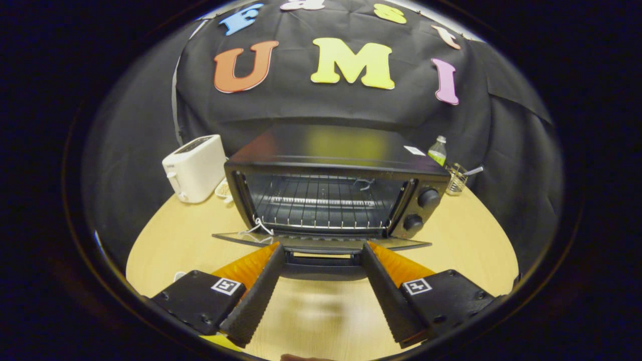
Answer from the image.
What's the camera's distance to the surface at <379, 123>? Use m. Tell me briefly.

I'd say 0.593 metres.

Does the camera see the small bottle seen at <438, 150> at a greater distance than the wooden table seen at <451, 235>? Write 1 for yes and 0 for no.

1

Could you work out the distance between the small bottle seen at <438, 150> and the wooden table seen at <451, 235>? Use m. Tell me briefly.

approx 0.274 metres

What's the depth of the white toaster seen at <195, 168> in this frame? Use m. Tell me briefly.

Depth: 0.319 metres.

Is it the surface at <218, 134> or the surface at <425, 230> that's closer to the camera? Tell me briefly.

It's the surface at <425, 230>.

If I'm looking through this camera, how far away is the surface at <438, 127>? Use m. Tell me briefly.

Around 0.594 metres.

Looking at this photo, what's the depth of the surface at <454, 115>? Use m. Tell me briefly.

Depth: 0.547 metres.

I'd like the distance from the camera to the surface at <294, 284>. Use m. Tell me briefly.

Close to 0.215 metres.

